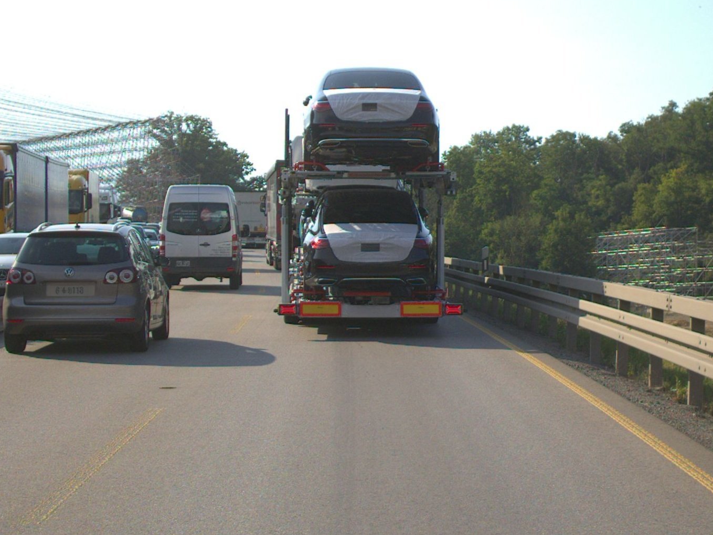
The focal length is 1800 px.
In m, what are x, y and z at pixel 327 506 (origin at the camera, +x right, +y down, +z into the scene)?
(-0.16, 1.26, 9.59)

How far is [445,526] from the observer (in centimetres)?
906

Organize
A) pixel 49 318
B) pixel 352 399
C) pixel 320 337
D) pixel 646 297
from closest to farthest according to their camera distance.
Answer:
pixel 352 399
pixel 646 297
pixel 49 318
pixel 320 337

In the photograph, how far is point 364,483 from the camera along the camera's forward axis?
34.6 feet

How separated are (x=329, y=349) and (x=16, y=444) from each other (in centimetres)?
980

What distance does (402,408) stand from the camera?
1496cm

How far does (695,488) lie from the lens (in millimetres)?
10296

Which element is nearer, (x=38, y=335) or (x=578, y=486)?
(x=578, y=486)

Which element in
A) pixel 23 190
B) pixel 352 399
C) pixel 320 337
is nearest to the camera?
pixel 352 399

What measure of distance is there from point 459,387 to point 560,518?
758 centimetres

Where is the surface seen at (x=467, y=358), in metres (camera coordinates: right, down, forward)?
(1.26, 1.03, 20.46)

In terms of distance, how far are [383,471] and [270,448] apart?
1.31 meters

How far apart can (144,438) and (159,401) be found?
2811mm

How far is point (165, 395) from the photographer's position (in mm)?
16048

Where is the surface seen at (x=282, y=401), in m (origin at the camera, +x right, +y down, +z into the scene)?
(-0.64, 1.14, 15.50)

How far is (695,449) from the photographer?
12.1 m

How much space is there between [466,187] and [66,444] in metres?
14.1

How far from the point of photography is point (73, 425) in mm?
13595

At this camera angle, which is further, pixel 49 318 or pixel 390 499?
pixel 49 318

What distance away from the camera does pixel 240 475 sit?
10.9 metres

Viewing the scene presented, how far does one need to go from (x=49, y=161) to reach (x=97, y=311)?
37392 mm

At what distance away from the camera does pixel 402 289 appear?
83.9ft
